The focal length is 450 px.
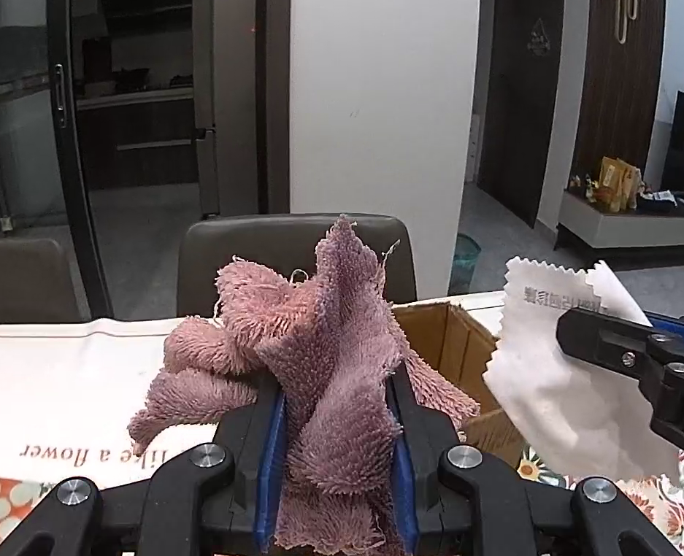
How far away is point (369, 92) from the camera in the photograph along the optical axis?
127.8 cm

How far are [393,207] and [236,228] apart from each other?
89.0 centimetres

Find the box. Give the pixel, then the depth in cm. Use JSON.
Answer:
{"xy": [450, 340], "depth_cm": 42.5}

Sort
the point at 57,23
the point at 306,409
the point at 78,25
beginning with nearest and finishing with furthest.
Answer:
the point at 306,409
the point at 57,23
the point at 78,25

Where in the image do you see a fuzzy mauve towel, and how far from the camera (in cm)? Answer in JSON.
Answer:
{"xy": [312, 347], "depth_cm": 10.5}

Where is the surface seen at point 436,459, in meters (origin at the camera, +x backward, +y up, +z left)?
(-0.079, -0.035, -0.018)

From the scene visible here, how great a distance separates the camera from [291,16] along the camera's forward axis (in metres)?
1.125

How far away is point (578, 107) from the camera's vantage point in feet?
7.258

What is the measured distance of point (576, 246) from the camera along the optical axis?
2.432 metres

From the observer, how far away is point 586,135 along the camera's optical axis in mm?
2262

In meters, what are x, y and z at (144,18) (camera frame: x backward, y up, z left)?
(-2.767, 1.967, 1.504)

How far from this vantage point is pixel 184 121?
117.47 inches

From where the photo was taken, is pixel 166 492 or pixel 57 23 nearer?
pixel 166 492

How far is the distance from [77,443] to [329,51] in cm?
118.3

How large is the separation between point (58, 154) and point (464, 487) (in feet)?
5.279

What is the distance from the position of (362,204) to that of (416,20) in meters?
0.624

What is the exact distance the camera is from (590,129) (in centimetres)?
224.7

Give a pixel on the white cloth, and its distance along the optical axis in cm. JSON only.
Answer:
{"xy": [560, 406], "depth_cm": 15.3}

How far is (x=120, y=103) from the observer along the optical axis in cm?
281.5

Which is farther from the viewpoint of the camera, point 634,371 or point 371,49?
point 371,49
